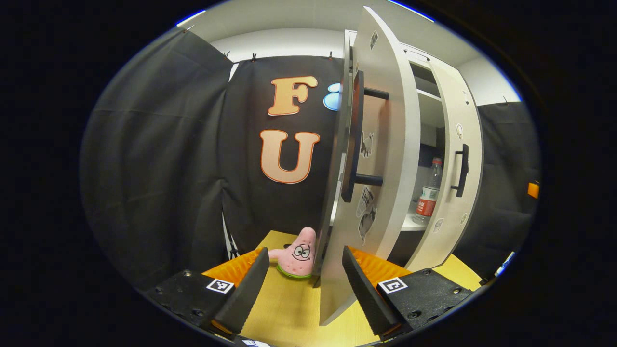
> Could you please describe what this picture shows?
A fisheye view from a gripper shows a white cabinet with an open door, a pink plush toy on a yellow surface, and black fabric behind it with large orange letters.
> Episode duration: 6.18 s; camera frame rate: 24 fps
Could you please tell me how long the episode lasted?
The episode lasted 6.18 seconds.
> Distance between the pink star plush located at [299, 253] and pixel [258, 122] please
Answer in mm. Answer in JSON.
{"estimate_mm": 777}
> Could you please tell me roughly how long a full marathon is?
About 42.2 kilometres
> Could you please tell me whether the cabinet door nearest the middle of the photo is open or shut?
The cabinet door is open.
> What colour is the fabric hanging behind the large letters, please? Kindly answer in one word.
Black
